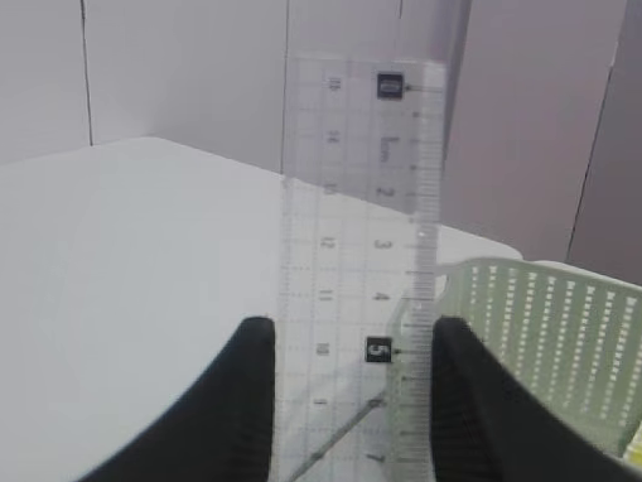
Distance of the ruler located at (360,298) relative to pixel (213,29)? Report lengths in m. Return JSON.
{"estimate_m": 0.93}
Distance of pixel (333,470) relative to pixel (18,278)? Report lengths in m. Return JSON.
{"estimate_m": 0.47}
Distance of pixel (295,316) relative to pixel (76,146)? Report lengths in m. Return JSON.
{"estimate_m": 0.81}
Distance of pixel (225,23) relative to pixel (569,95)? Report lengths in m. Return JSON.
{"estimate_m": 1.02}
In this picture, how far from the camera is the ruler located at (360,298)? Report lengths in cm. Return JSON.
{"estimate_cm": 12}
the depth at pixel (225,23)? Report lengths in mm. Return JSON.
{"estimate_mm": 974}
